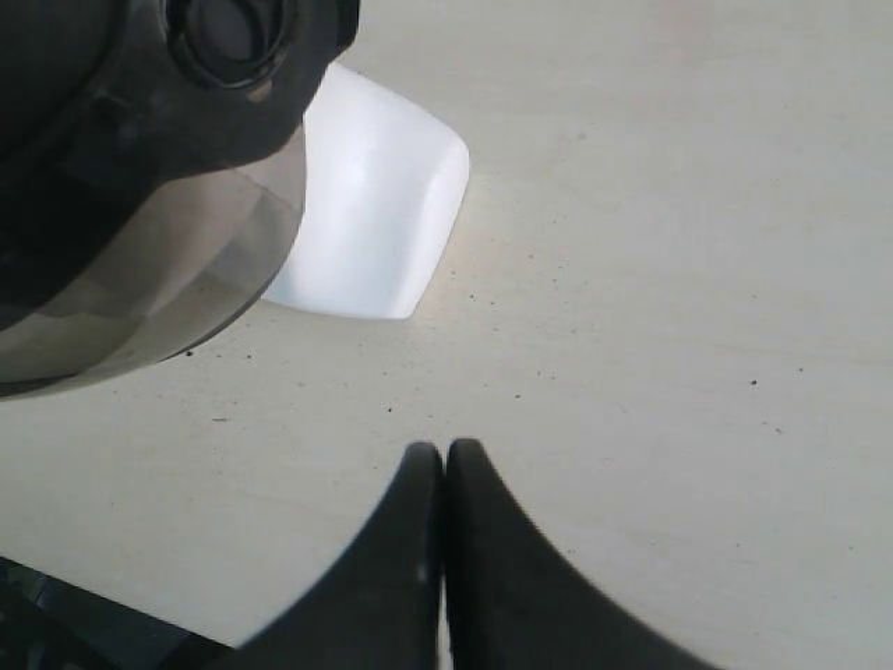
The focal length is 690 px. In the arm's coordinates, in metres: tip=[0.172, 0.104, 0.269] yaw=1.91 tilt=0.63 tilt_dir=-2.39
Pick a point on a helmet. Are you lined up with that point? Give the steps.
Helmet: at (83, 126)
Going straight down, the gripper lands at: (573, 468)
Offset right in the picture ≈ -0.070 m
Offset up in the picture ≈ 0.069 m
Picture right, in the arm's axes = (cos(yaw), sin(yaw)) = (cos(1.91), sin(1.91)) = (-0.333, 0.943)
Picture up, in the arm's axes = (-sin(yaw), cos(yaw)) = (-0.943, -0.333)
Move = offset right × picture right + offset up × picture up = -0.070 × (-0.333, 0.943) + 0.069 × (-0.943, -0.333) = (-0.042, -0.089) m
Target = tip + move = (0.172, 0.104) + (-0.042, -0.089) = (0.130, 0.015) m
Distance to move = √((-0.042)² + (-0.089)²) = 0.098 m
Lined up (within 0.02 m)? 0.098 ≥ 0.02, so no
